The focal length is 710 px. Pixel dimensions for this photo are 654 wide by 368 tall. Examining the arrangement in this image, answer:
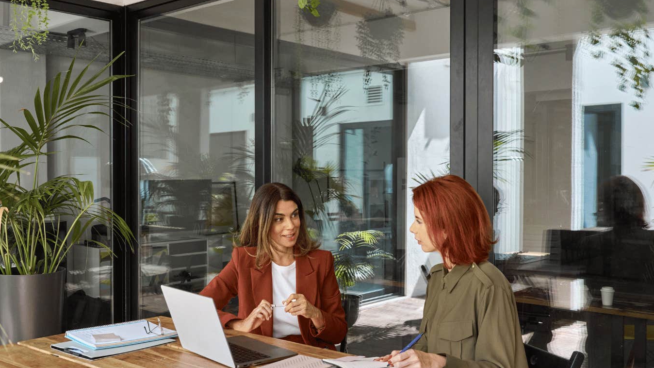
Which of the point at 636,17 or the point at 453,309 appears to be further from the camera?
the point at 636,17

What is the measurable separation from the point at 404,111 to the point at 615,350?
139cm

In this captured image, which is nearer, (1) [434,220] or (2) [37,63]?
(1) [434,220]

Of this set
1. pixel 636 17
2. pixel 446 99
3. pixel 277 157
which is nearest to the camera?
pixel 636 17

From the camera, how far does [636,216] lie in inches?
109

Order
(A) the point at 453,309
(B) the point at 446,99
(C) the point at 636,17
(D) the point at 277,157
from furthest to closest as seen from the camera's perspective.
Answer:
(D) the point at 277,157 > (B) the point at 446,99 > (C) the point at 636,17 > (A) the point at 453,309

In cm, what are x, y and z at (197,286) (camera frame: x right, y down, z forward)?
(-82, 65, 445)

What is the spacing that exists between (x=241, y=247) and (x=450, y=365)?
4.44ft

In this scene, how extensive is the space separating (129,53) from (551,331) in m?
3.33

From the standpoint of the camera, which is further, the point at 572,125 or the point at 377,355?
the point at 377,355

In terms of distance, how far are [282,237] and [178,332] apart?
2.66 feet

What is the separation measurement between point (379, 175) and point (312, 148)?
19.0 inches

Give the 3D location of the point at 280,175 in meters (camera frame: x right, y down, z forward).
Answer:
(-0.26, -0.05, 4.00)

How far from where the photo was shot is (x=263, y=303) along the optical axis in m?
2.56

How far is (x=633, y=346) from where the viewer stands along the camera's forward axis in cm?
274

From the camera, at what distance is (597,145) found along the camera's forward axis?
284 centimetres

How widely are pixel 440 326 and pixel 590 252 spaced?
0.88 m

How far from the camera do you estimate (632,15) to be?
279 centimetres

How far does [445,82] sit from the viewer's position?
130 inches

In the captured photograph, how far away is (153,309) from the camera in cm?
473

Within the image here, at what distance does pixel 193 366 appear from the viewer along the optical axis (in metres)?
2.21

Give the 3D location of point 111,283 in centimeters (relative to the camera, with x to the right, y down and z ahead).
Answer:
(-149, 69, 482)

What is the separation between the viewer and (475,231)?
92.3 inches
